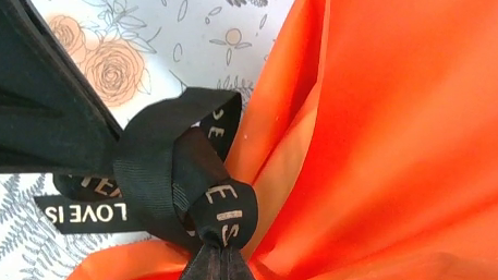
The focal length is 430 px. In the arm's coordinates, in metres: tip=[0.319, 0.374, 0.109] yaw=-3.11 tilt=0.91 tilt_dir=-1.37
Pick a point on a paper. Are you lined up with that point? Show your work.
Paper: pixel (422, 102)
Where the gripper would land if it went straight down: (256, 239)
Gap right in the image ~ 0.084 m
Gap up in the image ~ 0.070 m
Image right, in the arm's axes = (cos(yaw), sin(yaw)) = (cos(-3.11), sin(-3.11)) = (-1.000, -0.032)
Image up, in the arm's axes = (-sin(yaw), cos(yaw)) = (0.032, -1.000)
Move = gap right * image right + gap up * image up = 0.084 * (-1.000, -0.032) + 0.070 * (0.032, -1.000) = (-0.082, -0.073) m
Goal = tip + move = (0.319, 0.374) + (-0.082, -0.073) = (0.237, 0.301) m
Length of the move = sqrt((-0.082)**2 + (-0.073)**2) = 0.110 m
Lined up (within 0.02 m)? 0.110 >= 0.02, so no
